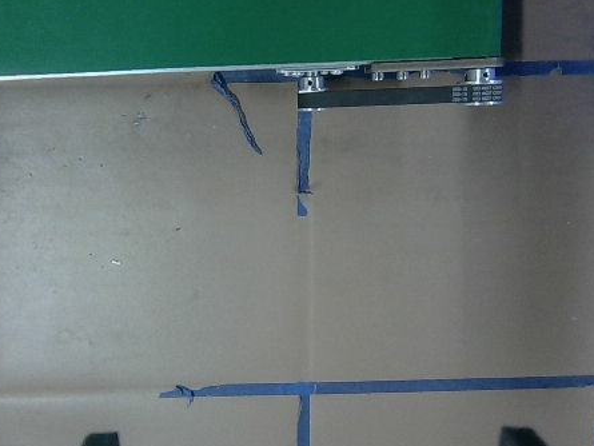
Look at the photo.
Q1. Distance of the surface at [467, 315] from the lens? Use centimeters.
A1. Roughly 48.4cm

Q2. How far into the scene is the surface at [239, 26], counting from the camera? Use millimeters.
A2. Roughly 362mm

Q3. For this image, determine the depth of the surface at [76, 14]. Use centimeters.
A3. Roughly 35.4cm

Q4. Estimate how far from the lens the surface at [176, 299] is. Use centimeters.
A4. Roughly 46.7cm

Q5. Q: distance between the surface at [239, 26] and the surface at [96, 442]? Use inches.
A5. Roughly 11.0in

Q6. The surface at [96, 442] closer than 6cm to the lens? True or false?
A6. False

